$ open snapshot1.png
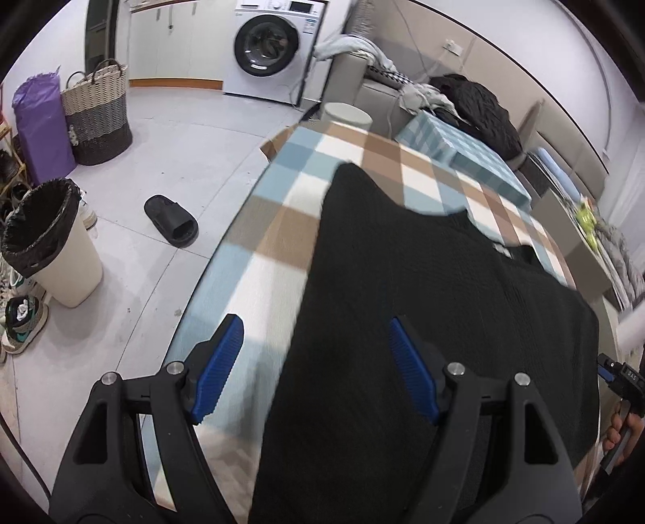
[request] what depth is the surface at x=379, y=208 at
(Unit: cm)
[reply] 26.8 centimeters
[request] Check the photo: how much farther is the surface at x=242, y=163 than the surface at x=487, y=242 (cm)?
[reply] 96.2 centimeters
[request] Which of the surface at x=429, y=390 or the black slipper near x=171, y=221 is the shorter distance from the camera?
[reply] The surface at x=429, y=390
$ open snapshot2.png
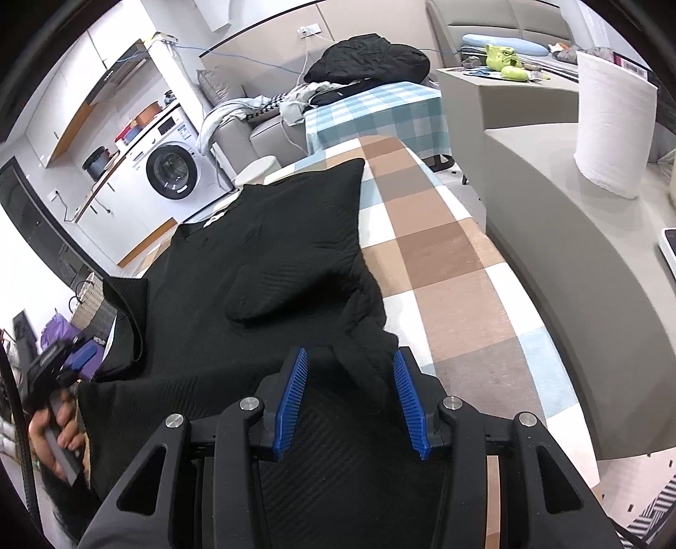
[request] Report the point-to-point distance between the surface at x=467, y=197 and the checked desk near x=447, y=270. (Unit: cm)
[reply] 88.0 centimeters
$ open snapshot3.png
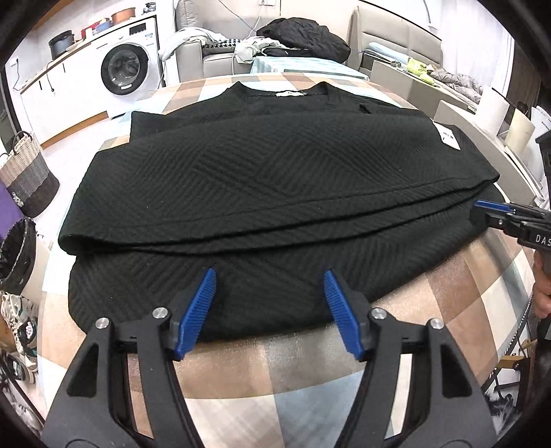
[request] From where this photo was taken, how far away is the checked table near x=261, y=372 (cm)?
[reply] 9.6 centimeters
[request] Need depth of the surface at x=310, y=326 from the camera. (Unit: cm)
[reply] 11.6 centimeters
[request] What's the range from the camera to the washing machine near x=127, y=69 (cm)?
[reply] 155.0 centimeters
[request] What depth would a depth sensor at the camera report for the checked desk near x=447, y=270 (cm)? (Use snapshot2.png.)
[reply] 22.7 centimeters
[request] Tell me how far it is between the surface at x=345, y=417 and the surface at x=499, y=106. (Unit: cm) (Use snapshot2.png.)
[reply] 69.6 centimeters
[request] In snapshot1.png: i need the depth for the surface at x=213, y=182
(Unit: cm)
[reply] 110.9 centimeters
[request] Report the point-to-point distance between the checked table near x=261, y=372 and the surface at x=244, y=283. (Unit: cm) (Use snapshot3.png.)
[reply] 5.7 centimeters
